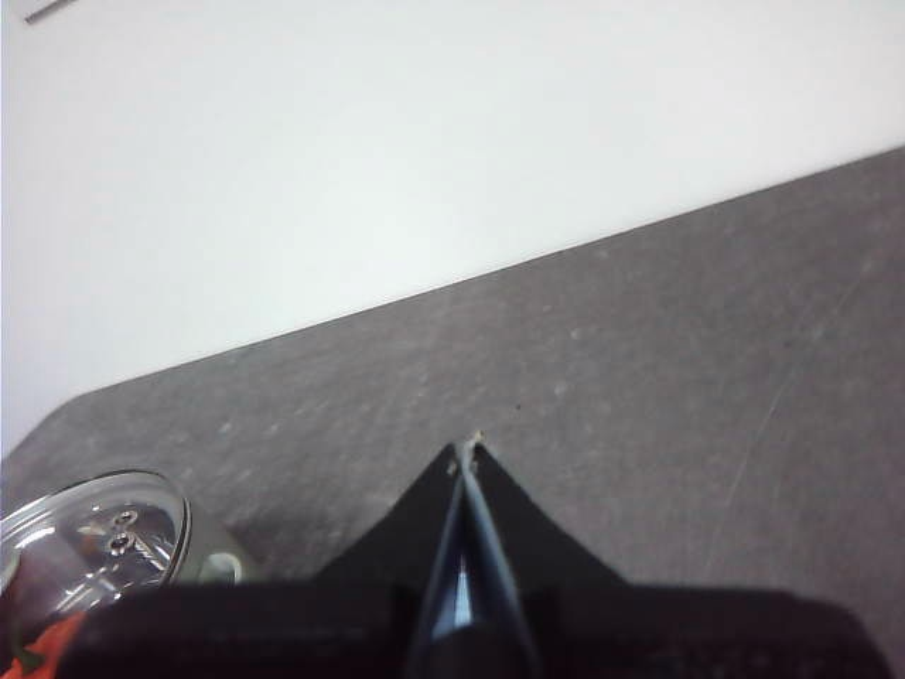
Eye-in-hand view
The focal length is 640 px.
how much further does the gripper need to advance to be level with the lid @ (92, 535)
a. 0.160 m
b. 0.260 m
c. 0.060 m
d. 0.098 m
b
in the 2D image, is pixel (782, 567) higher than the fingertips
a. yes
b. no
b
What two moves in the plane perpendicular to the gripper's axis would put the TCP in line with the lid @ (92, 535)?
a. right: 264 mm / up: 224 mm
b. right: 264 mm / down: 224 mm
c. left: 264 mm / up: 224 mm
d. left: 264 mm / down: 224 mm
d
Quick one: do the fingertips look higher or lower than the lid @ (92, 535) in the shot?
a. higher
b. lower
a
